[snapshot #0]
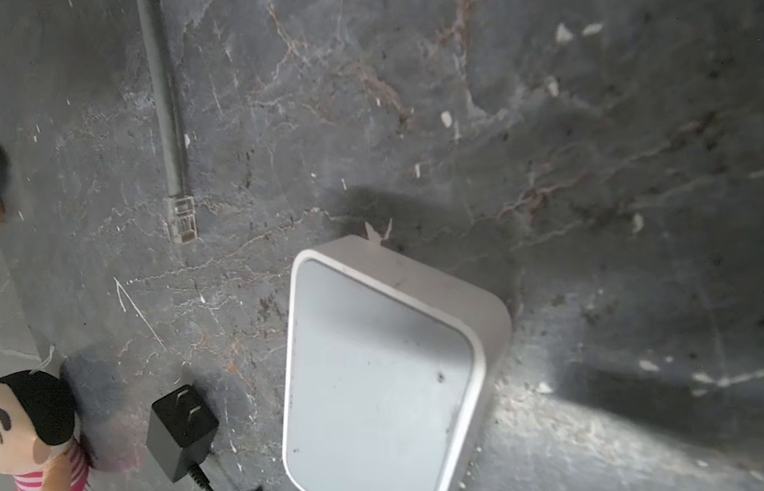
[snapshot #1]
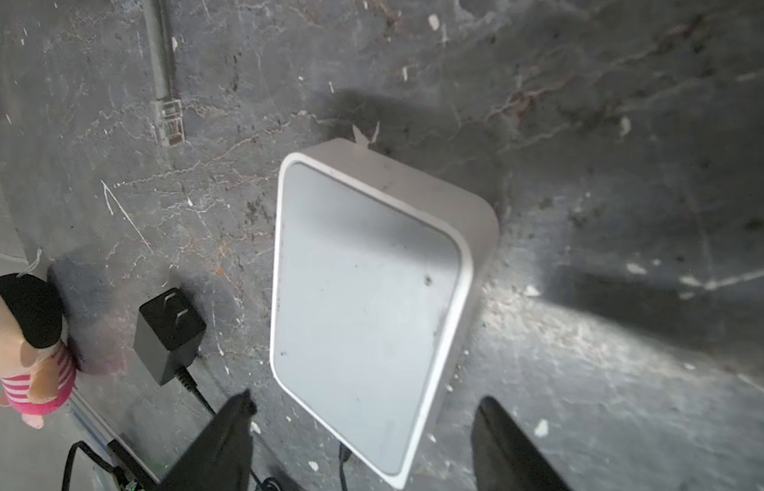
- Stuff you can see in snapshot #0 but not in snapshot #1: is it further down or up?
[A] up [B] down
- [A] up
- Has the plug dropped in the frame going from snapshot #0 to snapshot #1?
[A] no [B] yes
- [A] no
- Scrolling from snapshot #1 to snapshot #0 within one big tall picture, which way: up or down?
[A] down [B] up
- [B] up
